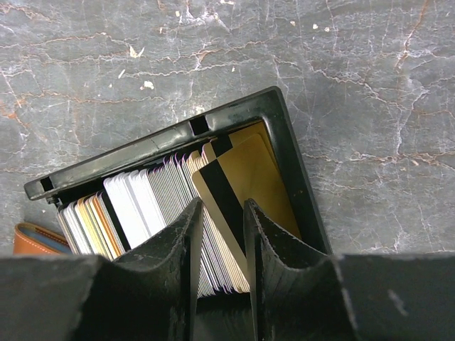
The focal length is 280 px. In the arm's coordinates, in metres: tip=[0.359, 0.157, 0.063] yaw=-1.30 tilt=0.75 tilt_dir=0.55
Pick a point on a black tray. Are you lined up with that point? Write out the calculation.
Black tray: at (163, 141)
Where the gripper would land if it went straight down: (222, 204)
Gap right in the image ≈ -0.017 m
Gap up in the image ≈ 0.036 m
Image right, in the arm's axes = (cos(yaw), sin(yaw)) = (cos(-1.30), sin(-1.30)) = (0.267, -0.964)
Image up, in the arm's axes = (-sin(yaw), cos(yaw)) = (0.964, 0.267)
Move = gap right × image right + gap up × image up = -0.017 × (0.267, -0.964) + 0.036 × (0.964, 0.267) = (0.030, 0.026) m
New position = tip + move = (0.359, 0.157) + (0.030, 0.026) = (0.389, 0.183) m
Length of the move = √(0.030² + 0.026²) = 0.040 m
Lined up (within 0.02 m)? 0.040 ≥ 0.02, so no
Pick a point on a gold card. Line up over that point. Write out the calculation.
Gold card: at (263, 177)
Where the gripper would land if it went straight down: (222, 204)
Gap right in the image ≈ 0.021 m
Gap up in the image ≈ 0.013 m
Image right, in the arm's axes = (cos(yaw), sin(yaw)) = (cos(-1.30), sin(-1.30)) = (0.267, -0.964)
Image up, in the arm's axes = (-sin(yaw), cos(yaw)) = (0.964, 0.267)
Move = gap right × image right + gap up × image up = 0.021 × (0.267, -0.964) + 0.013 × (0.964, 0.267) = (0.018, -0.017) m
New position = tip + move = (0.359, 0.157) + (0.018, -0.017) = (0.377, 0.140) m
Length of the move = √(0.018² + (-0.017)²) = 0.025 m
Lined up to begin with (within 0.02 m)? 0.025 ≥ 0.02, so no
